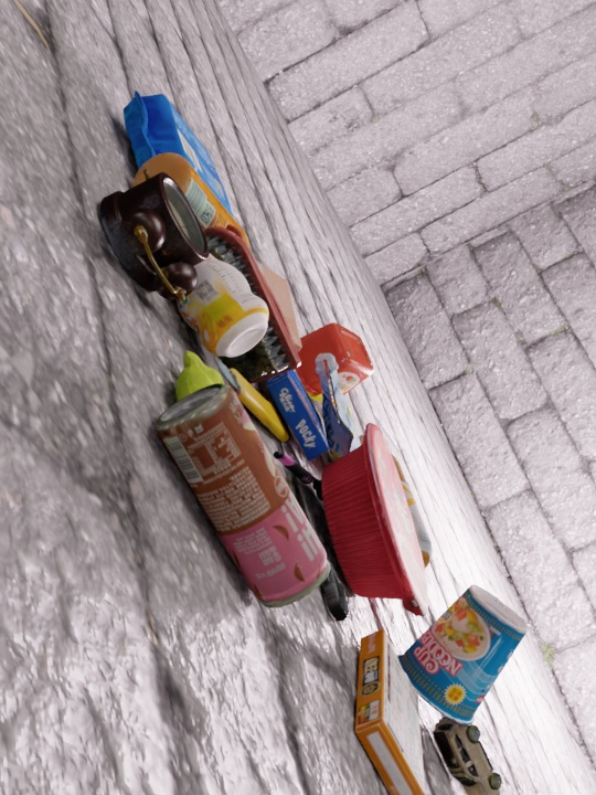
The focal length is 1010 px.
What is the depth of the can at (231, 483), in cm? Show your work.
Edge pixels: (186, 396), (305, 597)
Actual size parallel to the image plane ≈ 15.4 cm
Size in the image = √((305 - 186)² + (597 - 396)²) = 234 px
Distance from the camera = focal length × actual size / size in the image = 1010 × 15.4 / 234 = 66.5 cm
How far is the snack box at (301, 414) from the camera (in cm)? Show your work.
Edge pixels: (277, 374), (321, 455)
Actual size parallel to the image plane ≈ 9.4 cm
Size in the image = √((321 - 277)² + (455 - 374)²) = 92 px
Distance from the camera = focal length × actual size / size in the image = 1010 × 9.4 / 92 = 103.2 cm
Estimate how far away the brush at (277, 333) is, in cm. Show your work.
Edge pixels: (232, 230), (253, 380)
Actual size parallel to the image plane ≈ 13.8 cm
Size in the image = √((253 - 232)² + (380 - 230)²) = 151 px
Distance from the camera = focal length × actual size / size in the image = 1010 × 13.8 / 151 = 92.3 cm
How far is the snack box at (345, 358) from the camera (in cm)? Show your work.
Edge pixels: (298, 368), (374, 368)
Actual size parallel to the image plane ≈ 9.0 cm
Size in the image = 374 - 298 = 76 px
Distance from the camera = focal length × actual size / size in the image = 1010 × 9.0 / 76 = 119.6 cm
